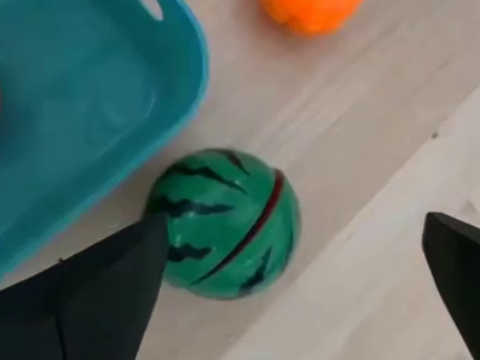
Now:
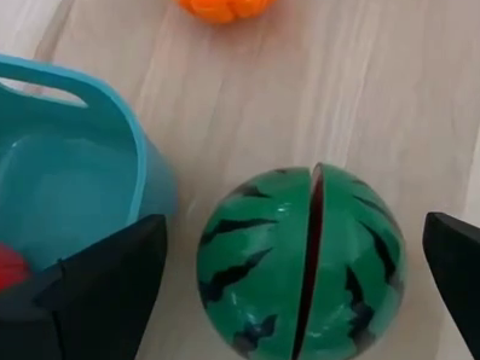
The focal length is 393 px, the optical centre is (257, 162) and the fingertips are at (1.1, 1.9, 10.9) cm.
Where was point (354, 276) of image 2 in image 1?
[270, 253]
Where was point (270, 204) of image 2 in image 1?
[246, 178]
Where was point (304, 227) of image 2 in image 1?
[260, 207]
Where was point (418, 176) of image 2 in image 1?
[313, 212]
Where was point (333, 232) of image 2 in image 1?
[272, 220]
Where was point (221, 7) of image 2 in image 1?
[286, 13]
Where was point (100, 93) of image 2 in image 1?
[189, 24]
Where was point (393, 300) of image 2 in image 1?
[272, 277]
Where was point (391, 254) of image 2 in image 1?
[291, 251]
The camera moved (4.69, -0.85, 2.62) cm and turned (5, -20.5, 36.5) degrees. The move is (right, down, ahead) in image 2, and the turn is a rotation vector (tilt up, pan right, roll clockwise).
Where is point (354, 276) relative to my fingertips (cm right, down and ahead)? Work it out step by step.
In image 1: (270, 253)
Lens distortion: small
Without the rotation = (270, 253) rotated by (-5, 20.5, -36.5) degrees = (484, 223)
Disparity in x = 484 - 354 = 130 px
Pixels from centre = 484 - 257 = 227 px
Depth = (focal length · move right - pixels from centre · move ahead) / disparity = (393 · 4.69 - 227 · 2.62) / 130 = (1843.17 - 594.74) / 130 = 1248.43 / 130 = 9.6 cm
Right of the camera = (x - centre x) · depth / focal length = (354 - 257) · 9.6 / 393 = 2.4 cm
Down from the camera = (y - centre y) · depth / focal length = (276 - 162) · 9.6 / 393 = 2.8 cm
Offset = (right, down, depth) - fingertips = (2.4, 2.8, 9.6) - (1.1, 1.9, 10.9) = (1.3, 0.9, -1.3) cm
Would closing now pinch that exact spot? yes
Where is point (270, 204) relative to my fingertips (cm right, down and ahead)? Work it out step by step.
In image 1: (246, 178)
Lens distortion: small
Without the rotation = (246, 178) rotated by (-5, 20.5, -36.5) degrees = (406, 170)
Disparity in x = 406 - 270 = 136 px
Pixels from centre = 406 - 257 = 149 px
Depth = (focal length · move right - pixels from centre · move ahead) / disparity = (393 · 4.69 - 149 · 2.62) / 136 = (1843.17 - 390.38) / 136 = 1452.79 / 136 = 10.7 cm
Right of the camera = (x - centre x) · depth / focal length = (270 - 257) · 10.7 / 393 = 0.4 cm
Down from the camera = (y - centre y) · depth / focal length = (204 - 162) · 10.7 / 393 = 1.1 cm
Offset = (right, down, depth) - fingertips = (0.4, 1.1, 10.7) - (1.1, 1.9, 10.9) = (-0.7, -0.8, -0.2) cm
Would closing now pinch that exact spot? yes
